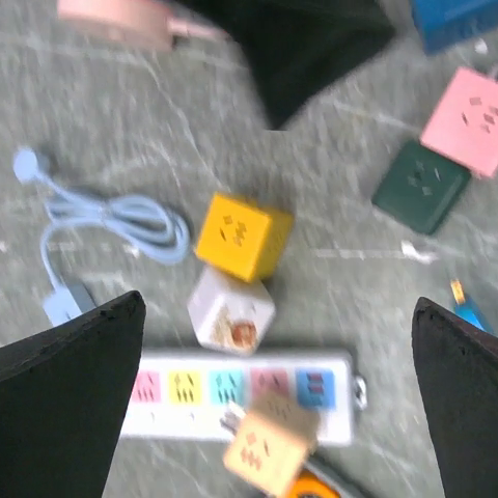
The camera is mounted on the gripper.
In a Cartesian frame with y pointing up over the image, would subtracting the y of the socket from the y of the white cube @ (x=228, y=308) give a positive or negative number? positive
If I widen the canvas only on the side opposite where the socket lies relative to the gripper, do I extend the left or right edge? right
